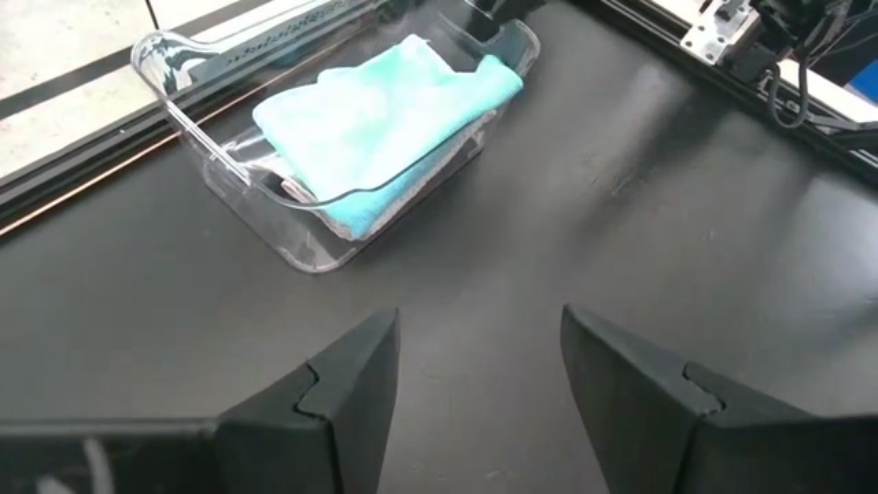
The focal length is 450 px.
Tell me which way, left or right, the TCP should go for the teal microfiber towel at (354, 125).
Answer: Left.
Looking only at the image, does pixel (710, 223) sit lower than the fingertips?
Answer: No.
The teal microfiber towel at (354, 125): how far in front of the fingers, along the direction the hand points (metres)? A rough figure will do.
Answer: 0.28 metres.
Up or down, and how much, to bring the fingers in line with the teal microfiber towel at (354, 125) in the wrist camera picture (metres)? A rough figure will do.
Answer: Up: 0.03 metres.
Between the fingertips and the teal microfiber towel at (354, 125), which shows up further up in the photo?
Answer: The teal microfiber towel at (354, 125).
